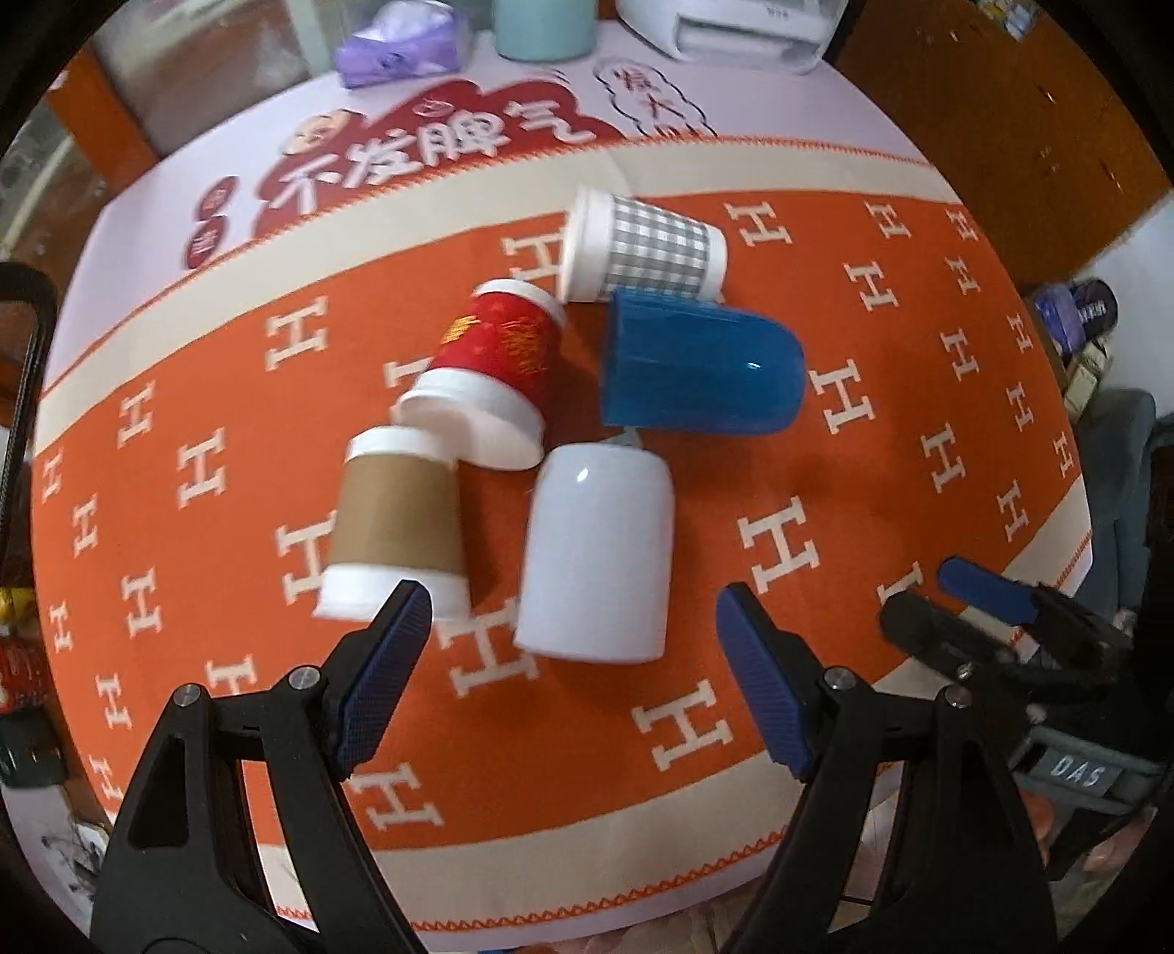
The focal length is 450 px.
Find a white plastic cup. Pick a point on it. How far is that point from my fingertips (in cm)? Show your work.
Where the fingertips would meet: at (575, 580), depth ≈ 13.1 cm
White plastic cup: at (596, 568), depth ≈ 18.3 cm
Forward = object depth − fingertip depth = 18.3 − 13.1 = 5.2 cm
Right of the fingertips ≈ 0.9 cm
Down from the fingertips ≈ 0.9 cm
Straight-line distance = √(forward² + right² + down²) = √(5.2² + 0.9² + 0.9²) = 5.4 cm
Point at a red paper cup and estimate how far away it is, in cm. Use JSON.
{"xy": [478, 395], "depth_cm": 18.4}
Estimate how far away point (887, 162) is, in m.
0.359
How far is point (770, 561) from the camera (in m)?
0.244
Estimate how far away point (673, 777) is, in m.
0.211
